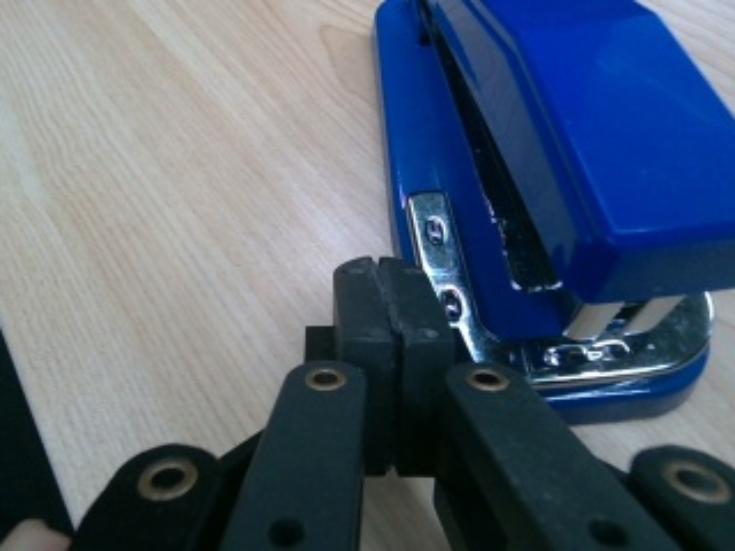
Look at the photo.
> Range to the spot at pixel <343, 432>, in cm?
Roughly 6.1 centimeters
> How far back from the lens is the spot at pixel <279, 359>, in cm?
Roughly 11.1 centimeters
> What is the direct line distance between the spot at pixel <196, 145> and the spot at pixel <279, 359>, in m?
Roughly 0.074 meters
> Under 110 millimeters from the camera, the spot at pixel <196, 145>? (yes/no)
No
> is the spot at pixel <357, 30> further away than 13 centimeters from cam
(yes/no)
Yes
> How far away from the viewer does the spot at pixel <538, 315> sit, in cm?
Roughly 10.1 centimeters
